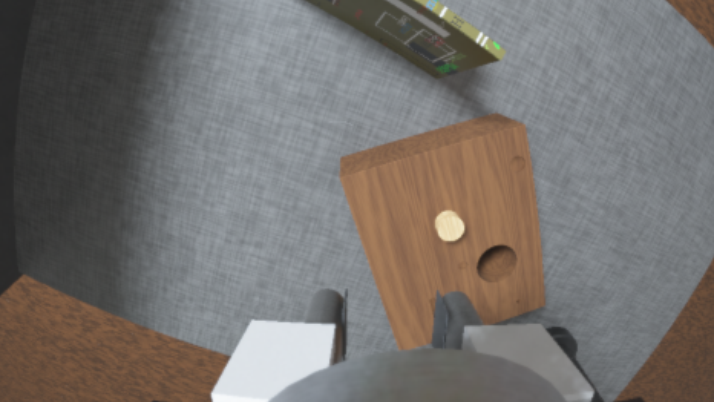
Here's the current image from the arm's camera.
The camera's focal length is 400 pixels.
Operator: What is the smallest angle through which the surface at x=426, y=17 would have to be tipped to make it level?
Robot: 78 deg
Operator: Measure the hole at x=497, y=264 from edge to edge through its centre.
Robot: 42 millimeters
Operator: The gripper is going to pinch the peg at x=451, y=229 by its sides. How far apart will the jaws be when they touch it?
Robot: 23 millimeters
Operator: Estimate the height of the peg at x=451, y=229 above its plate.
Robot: 13 millimeters
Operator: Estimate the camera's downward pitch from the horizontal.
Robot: 70 deg
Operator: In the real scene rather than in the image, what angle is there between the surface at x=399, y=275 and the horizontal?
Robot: 0 deg
